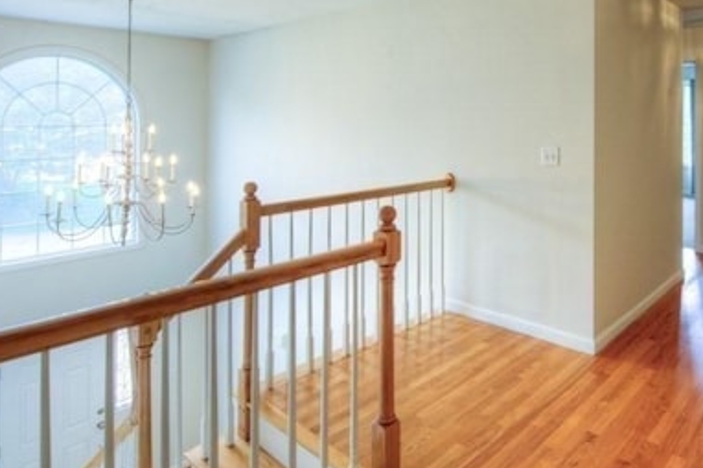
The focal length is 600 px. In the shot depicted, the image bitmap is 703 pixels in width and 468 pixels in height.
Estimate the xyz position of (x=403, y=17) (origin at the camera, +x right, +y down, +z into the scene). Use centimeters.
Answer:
(41, -159, 449)

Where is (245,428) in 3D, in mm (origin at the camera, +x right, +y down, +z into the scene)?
(-493, 937, 2957)

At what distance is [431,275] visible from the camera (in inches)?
168

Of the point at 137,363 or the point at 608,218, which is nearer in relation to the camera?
the point at 137,363

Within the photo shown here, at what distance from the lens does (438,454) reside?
2482mm

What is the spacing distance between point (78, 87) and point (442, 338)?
14.2ft

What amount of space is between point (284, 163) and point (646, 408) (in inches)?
159

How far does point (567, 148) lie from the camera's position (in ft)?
11.5

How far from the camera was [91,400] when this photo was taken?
5.93 m

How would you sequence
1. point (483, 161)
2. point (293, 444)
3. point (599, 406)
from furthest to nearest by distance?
point (483, 161) → point (599, 406) → point (293, 444)

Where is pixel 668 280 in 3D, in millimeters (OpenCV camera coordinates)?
(2658, 390, 4659)

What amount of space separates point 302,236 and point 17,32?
9.62 ft

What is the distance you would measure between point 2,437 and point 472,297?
4.11 metres

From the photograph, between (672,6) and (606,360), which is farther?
(672,6)

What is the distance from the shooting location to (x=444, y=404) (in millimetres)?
2924

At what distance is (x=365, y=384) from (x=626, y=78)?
2586 mm

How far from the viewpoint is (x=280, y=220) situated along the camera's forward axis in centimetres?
598

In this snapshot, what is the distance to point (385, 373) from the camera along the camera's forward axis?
221 centimetres

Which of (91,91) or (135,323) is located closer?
(135,323)

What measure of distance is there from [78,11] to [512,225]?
398cm

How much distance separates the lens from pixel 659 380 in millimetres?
3019

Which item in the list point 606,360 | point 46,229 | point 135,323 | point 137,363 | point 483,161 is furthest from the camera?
point 46,229

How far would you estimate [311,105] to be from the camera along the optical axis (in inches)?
216
